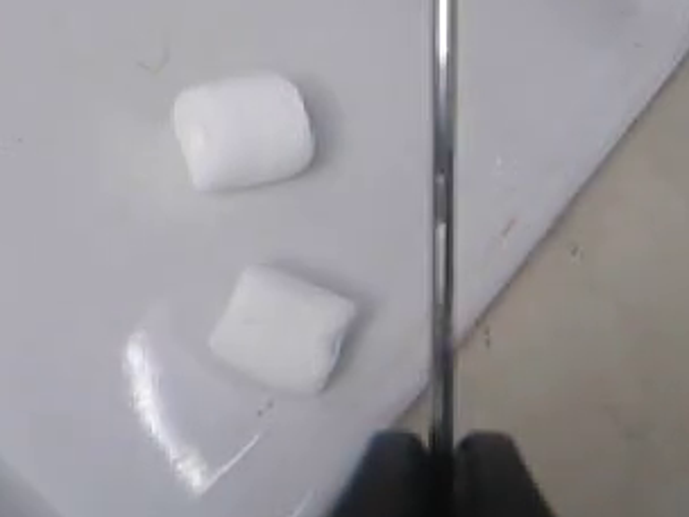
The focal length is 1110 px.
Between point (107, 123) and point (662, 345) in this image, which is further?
point (662, 345)

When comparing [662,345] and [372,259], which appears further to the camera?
[662,345]

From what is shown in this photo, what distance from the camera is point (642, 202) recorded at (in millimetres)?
304

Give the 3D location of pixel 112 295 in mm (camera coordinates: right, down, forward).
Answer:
(-47, 8, 235)

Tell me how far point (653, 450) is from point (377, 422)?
0.08 meters

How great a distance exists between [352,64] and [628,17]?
9.7cm

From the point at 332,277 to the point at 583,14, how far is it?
12.0 cm

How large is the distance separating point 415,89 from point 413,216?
0.04 m

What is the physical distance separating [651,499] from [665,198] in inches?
3.35

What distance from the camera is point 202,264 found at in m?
0.24

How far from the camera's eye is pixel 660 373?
28.8cm

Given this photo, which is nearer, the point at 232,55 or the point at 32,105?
the point at 32,105

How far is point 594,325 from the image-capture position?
284 millimetres

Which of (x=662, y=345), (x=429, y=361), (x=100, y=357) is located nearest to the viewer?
(x=100, y=357)

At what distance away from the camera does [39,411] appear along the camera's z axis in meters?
0.22

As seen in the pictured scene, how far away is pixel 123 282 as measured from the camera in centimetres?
23.7

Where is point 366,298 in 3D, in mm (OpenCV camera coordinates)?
(5, 9, 257)

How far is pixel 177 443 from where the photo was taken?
0.757 ft

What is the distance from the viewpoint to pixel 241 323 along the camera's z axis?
23.5 centimetres

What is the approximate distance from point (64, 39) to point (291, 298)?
76 mm

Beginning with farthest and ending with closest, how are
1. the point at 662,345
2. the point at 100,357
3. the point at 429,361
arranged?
1. the point at 662,345
2. the point at 429,361
3. the point at 100,357

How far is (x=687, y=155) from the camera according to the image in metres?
0.32

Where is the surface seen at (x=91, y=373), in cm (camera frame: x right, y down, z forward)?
(-5.0, 2.3, 22.9)
